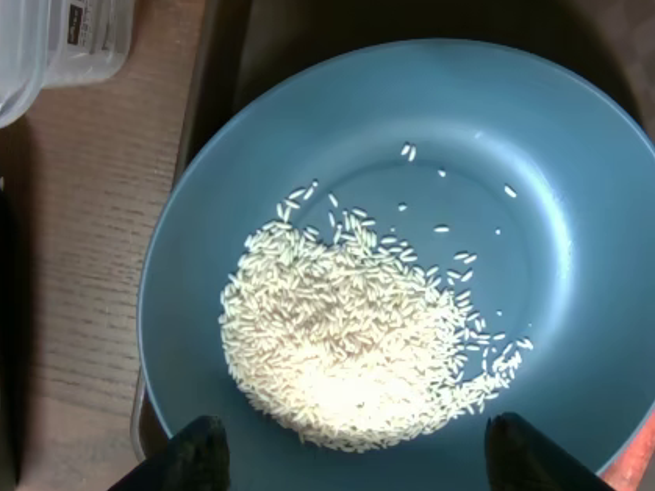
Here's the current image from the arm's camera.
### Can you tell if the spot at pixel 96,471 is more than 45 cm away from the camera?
no

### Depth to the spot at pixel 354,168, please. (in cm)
21 cm from the camera.

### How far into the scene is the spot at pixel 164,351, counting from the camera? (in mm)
Approximately 186 mm.

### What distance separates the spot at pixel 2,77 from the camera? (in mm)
I'd say 101 mm.

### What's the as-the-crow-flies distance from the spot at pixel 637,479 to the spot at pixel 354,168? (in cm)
About 20 cm, straight-line.

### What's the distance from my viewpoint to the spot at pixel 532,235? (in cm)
It's about 22 cm away.

